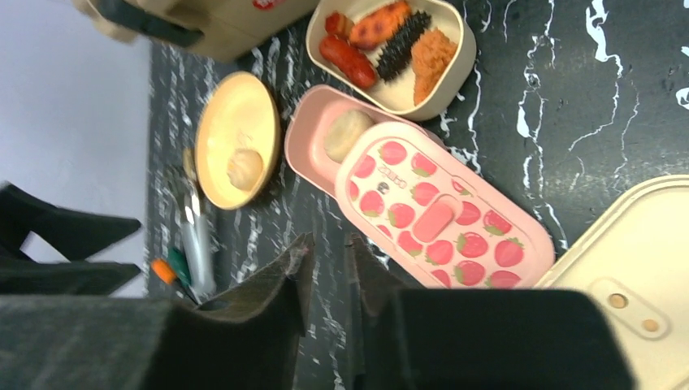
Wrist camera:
Give the along-axis distance from the fingertip plane to the yellow plate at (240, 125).
(a) 35.5 centimeters
(b) 61.3 centimeters
(a)

Work out how far left or right the yellow plate is from the claw.
(a) right: 15.0 centimeters
(b) left: 15.0 centimeters
(b)

How far does the hand need to go straight ahead to be even with the pink lid?
(a) 3.9 centimeters
(b) 8.4 centimeters
(b)

For the pink lid, what's the left/right correction for the gripper?
(a) right: 9.4 centimeters
(b) left: 9.4 centimeters
(a)

